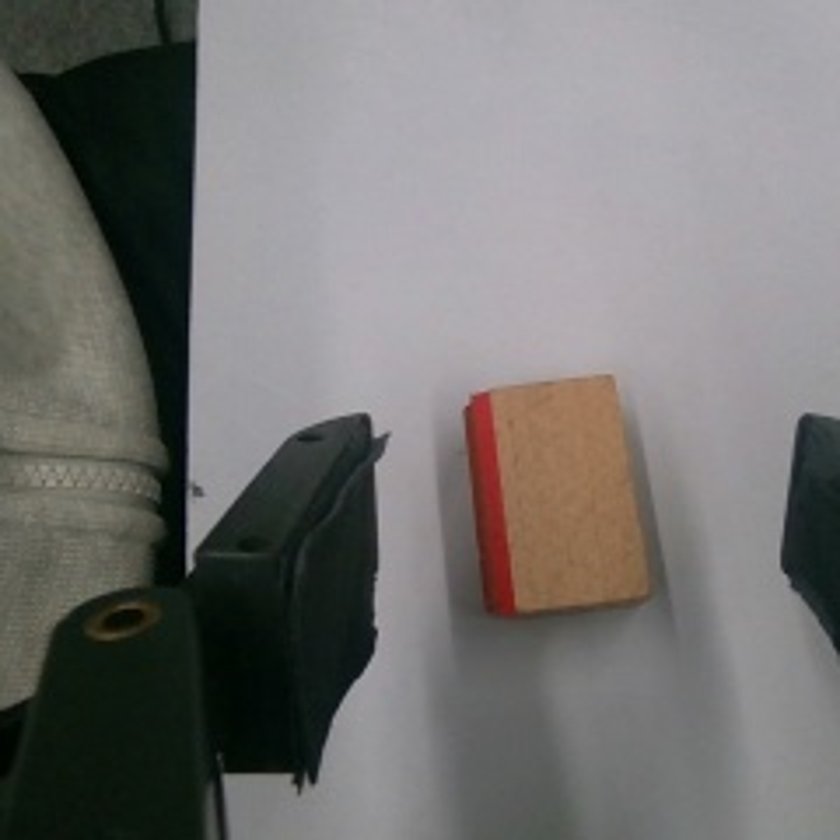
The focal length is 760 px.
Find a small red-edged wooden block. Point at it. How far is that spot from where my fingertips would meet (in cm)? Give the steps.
Where the fingertips would meet: at (576, 464), depth ≈ 11.2 cm
Small red-edged wooden block: at (561, 547), depth ≈ 11.2 cm
Ahead = object depth - fingertip depth = 11.2 - 11.2 = 0.0 cm
Right of the fingertips ≈ -0.2 cm
Down from the fingertips ≈ 1.2 cm
Straight-line distance = √(ahead² + right² + down²) = √(0.0² + (-0.2)² + 1.2²) = 1.2 cm
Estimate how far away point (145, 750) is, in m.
0.050
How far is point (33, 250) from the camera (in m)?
0.210
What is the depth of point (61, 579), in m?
0.177
